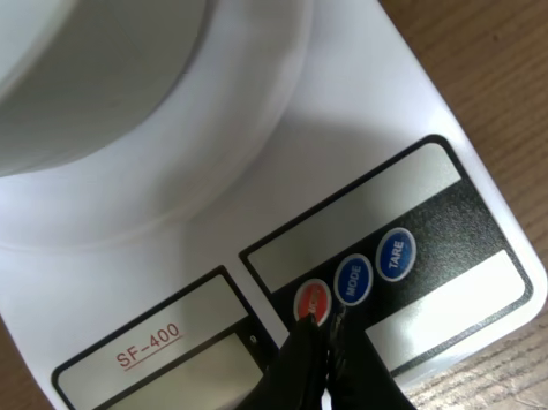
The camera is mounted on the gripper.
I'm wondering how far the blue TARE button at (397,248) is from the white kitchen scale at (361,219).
approx. 1.3 cm
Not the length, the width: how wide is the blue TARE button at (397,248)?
approx. 1.1 cm
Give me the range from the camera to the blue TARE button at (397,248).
approx. 10.7 cm
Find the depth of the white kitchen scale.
approx. 10.7 cm
